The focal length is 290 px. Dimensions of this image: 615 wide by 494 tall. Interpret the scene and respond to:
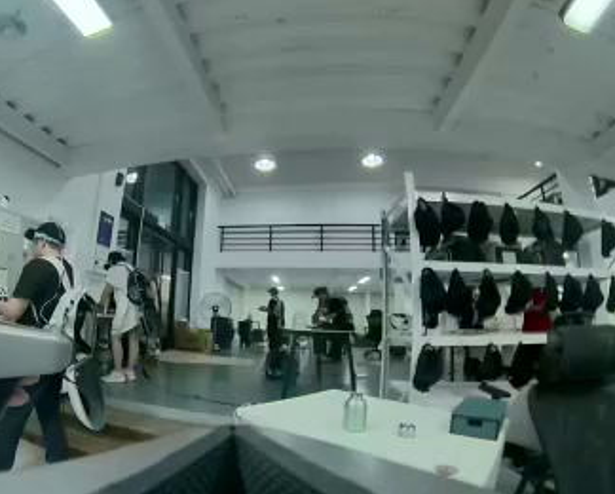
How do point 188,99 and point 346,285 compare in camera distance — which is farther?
point 346,285

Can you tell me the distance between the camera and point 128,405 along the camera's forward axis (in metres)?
1.97

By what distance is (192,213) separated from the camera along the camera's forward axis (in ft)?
20.07

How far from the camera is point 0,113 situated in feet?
5.24

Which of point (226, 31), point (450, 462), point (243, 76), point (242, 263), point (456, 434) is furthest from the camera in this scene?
point (242, 263)

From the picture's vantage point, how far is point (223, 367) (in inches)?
157.46

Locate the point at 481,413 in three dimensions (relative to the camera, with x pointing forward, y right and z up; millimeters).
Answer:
(787, 576, -497)

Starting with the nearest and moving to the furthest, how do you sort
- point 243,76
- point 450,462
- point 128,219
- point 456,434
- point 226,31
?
point 450,462 → point 456,434 → point 226,31 → point 243,76 → point 128,219

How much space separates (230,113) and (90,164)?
5.488 ft

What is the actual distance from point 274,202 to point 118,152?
4.33 metres

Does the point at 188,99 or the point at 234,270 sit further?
the point at 234,270

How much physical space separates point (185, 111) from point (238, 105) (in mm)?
485

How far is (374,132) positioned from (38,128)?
3345 mm

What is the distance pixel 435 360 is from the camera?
149.4 cm

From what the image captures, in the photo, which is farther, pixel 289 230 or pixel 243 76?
pixel 289 230

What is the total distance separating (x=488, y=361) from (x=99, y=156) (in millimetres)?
3824

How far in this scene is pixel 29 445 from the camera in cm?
112.8

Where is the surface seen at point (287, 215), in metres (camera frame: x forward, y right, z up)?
(6.687, -0.448, 0.731)

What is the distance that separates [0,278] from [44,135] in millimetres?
1677

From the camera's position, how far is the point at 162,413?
6.467 ft

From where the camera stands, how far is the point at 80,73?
5.506 feet

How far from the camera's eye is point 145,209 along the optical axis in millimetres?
4616

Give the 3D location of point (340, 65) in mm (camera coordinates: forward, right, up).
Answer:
(2105, 301, 1395)
